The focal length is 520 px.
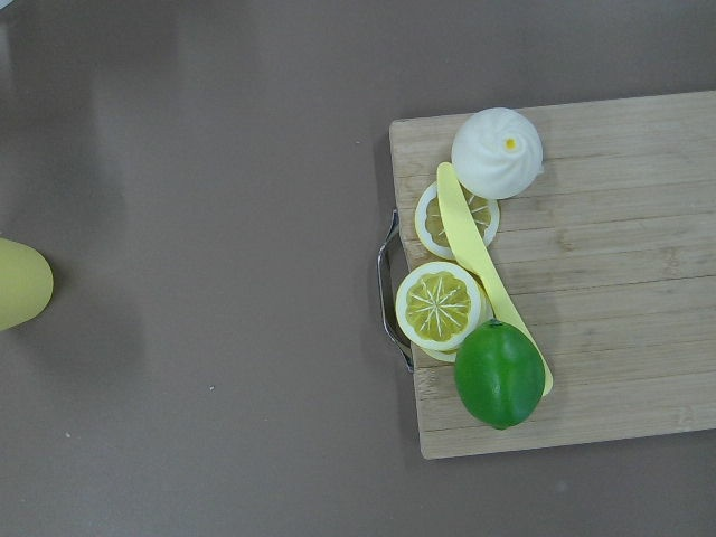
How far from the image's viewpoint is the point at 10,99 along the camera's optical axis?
1.246ft

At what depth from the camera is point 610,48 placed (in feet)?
1.25

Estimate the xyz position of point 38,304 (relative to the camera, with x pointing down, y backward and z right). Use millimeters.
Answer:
(23, -366, -225)

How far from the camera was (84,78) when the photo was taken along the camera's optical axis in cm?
38.0

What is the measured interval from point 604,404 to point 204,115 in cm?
35.4

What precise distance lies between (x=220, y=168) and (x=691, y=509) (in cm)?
42.5

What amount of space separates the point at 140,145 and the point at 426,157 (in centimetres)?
20.8

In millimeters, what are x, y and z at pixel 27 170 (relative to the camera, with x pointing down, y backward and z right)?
(-74, -379, -242)

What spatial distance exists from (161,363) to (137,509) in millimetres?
108

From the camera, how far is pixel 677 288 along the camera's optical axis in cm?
36.8

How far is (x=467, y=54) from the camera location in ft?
1.25

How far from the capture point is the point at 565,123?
368 mm

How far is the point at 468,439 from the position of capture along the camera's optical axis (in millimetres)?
367

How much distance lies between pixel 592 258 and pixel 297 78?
0.25 meters

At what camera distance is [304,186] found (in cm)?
37.9

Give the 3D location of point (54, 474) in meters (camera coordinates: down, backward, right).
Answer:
(0.148, -0.378, -0.222)

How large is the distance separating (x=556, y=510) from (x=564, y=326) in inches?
5.37

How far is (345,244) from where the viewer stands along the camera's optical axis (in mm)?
379
